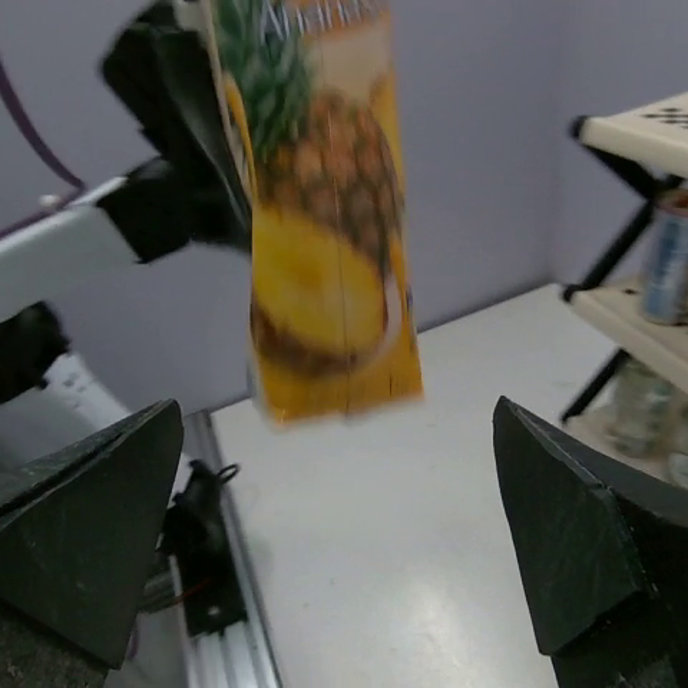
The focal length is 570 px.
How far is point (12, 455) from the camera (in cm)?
84.0
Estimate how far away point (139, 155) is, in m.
0.726
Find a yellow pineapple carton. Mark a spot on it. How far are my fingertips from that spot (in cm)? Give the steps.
Where the fingertips would meet: pixel (335, 411), depth ≈ 14.9 cm
Yellow pineapple carton: pixel (304, 78), depth ≈ 20.6 cm
Forward = object depth - fingertip depth = 20.6 - 14.9 = 5.7 cm
Right of the fingertips ≈ -1.3 cm
Down from the fingertips ≈ -11.5 cm
Straight-line distance = √(forward² + right² + down²) = √(5.7² + (-1.3)² + (-11.5)²) = 12.9 cm
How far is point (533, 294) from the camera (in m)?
1.066
